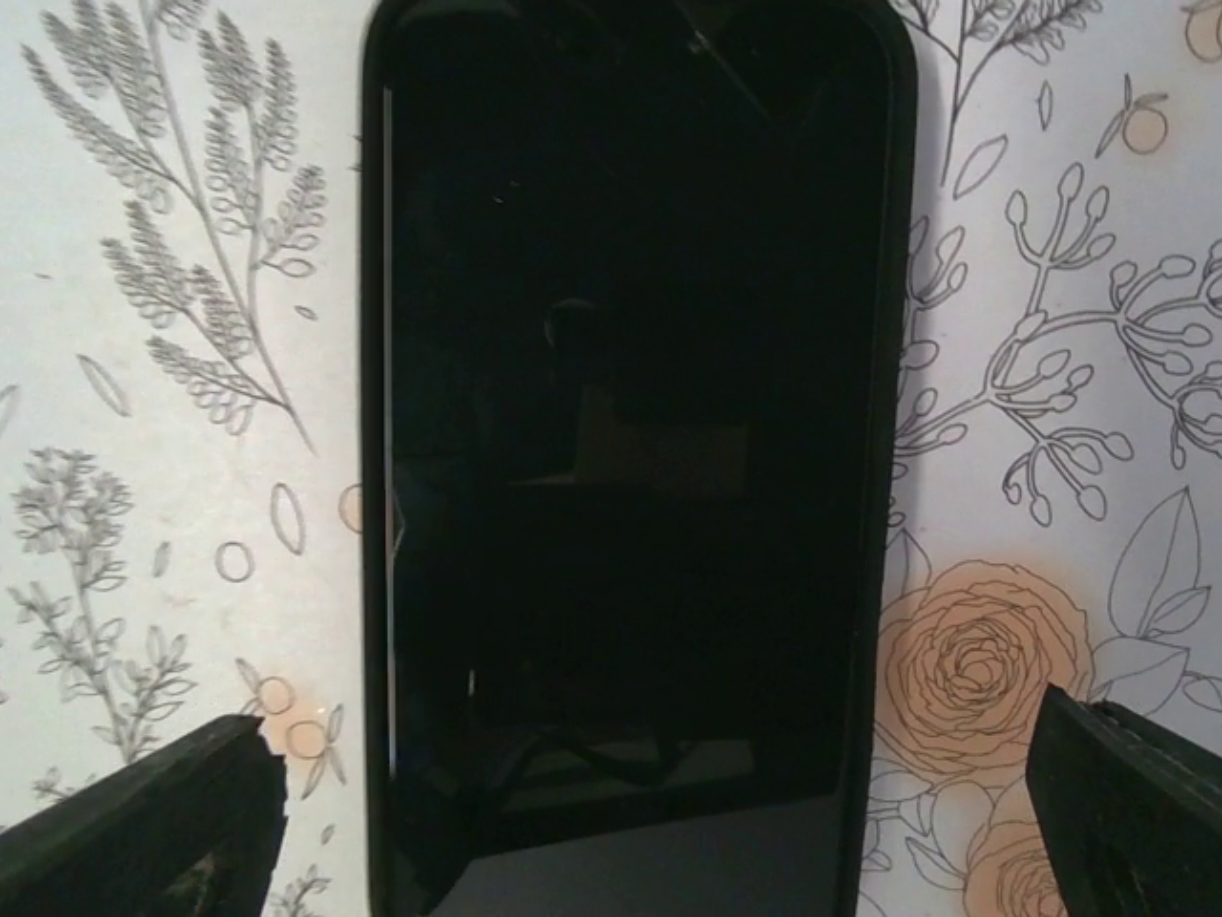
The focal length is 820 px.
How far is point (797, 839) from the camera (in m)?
0.13
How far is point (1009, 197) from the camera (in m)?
0.12
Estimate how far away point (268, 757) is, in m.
0.10
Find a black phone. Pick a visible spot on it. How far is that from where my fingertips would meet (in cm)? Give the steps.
Where the fingertips would meet: at (673, 757), depth ≈ 9.5 cm
Black phone: at (638, 157), depth ≈ 11.4 cm
Forward = object depth - fingertip depth = 11.4 - 9.5 = 1.9 cm
Right of the fingertips ≈ -0.4 cm
Down from the fingertips ≈ -7.7 cm
Total distance = √(forward² + right² + down²) = √(1.9² + (-0.4)² + (-7.7)²) = 7.9 cm
